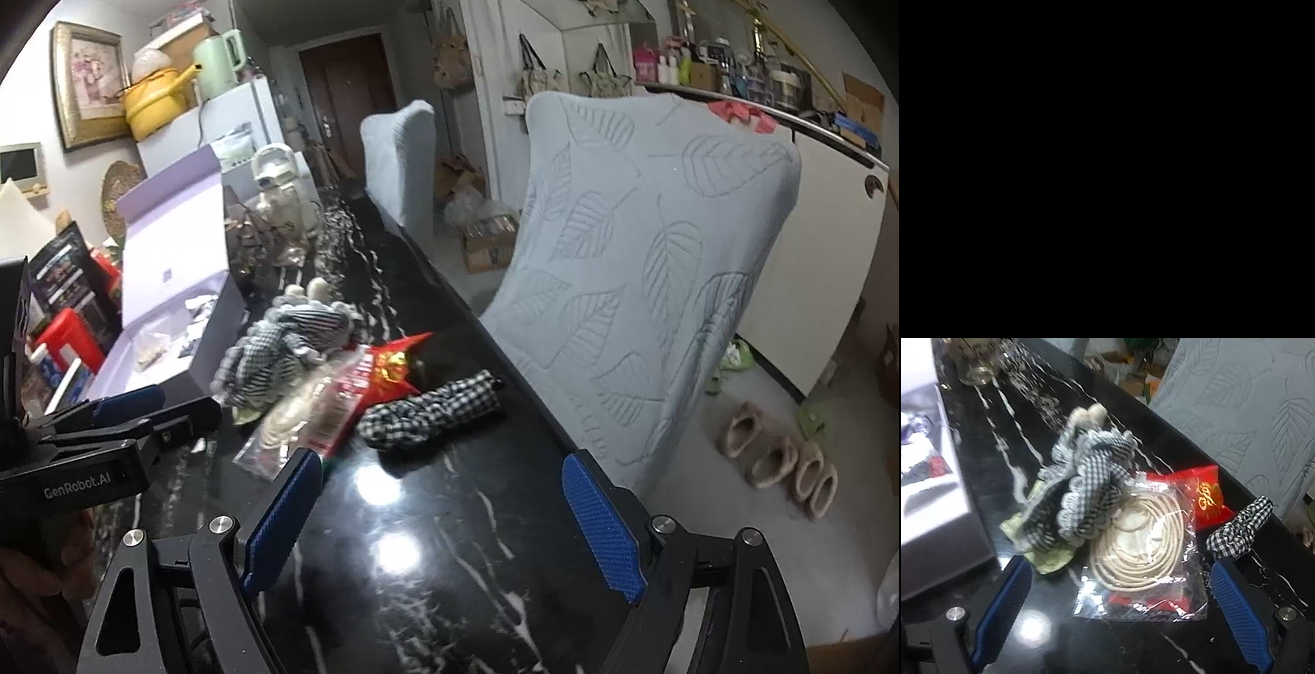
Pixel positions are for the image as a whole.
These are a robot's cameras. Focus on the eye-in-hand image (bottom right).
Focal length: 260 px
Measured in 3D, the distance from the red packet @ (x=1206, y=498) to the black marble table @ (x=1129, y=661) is 14 cm.
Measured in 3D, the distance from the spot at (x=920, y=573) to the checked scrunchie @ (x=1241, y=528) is 26 cm.
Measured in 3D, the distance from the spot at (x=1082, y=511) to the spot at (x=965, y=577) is 11 cm.
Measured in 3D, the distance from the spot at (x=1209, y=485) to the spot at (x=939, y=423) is 29 cm.
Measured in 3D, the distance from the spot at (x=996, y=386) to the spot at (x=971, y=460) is 18 cm.
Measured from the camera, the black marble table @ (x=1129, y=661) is 16 cm away.
